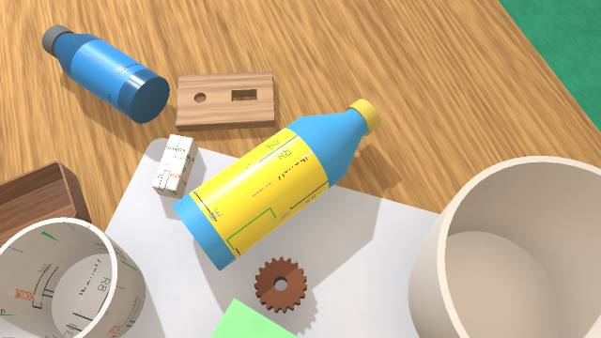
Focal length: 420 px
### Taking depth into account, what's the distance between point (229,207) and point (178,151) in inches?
~3.6 inches

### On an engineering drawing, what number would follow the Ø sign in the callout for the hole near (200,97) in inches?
~0.5 inches

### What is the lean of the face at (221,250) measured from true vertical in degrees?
~36°

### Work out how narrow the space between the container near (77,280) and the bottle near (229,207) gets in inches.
~1.8 inches

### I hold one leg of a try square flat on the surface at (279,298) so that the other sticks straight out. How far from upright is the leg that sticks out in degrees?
~0°

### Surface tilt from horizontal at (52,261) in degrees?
~84°

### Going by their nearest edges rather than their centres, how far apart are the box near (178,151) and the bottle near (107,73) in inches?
~1.5 inches

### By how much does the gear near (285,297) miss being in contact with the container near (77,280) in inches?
~3.3 inches

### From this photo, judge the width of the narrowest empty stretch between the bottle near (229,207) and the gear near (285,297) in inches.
~0.6 inches

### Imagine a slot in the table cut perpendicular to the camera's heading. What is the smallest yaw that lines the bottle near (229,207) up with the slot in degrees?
~39°

